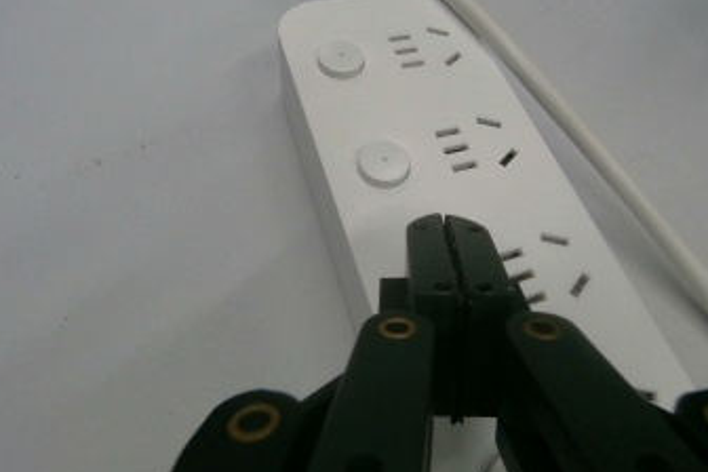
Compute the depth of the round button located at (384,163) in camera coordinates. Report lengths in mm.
125 millimetres from the camera.
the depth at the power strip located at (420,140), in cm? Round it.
That's 13 centimetres.
